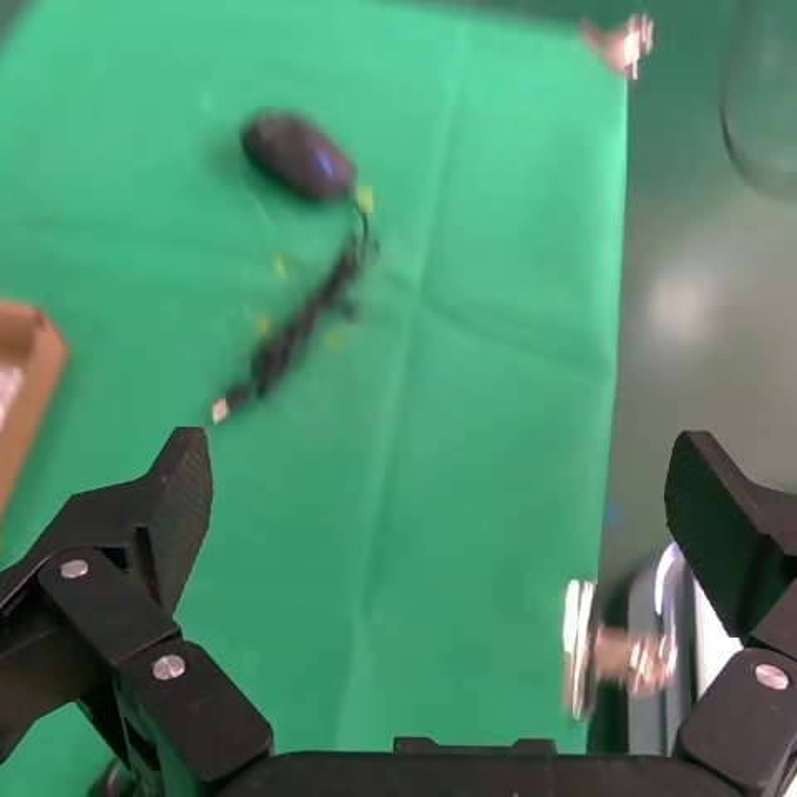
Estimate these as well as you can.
Q1. How far are the mouse at (x=299, y=155) and the box at (x=35, y=357) from each other?
[A] 25.7 cm [B] 53.5 cm
A1. A

Q2. What's the range from the camera to the box?
[A] 25.5 cm [B] 47.2 cm [C] 161.4 cm [D] 87.3 cm
A2. B

Q3. From this photo, how wide is the mouse?
[A] 9.2 cm [B] 14.8 cm [C] 5.7 cm
A3. C

Q4. What is the longest dimension of the mouse?
[A] 20.4 cm [B] 10.3 cm
A4. B

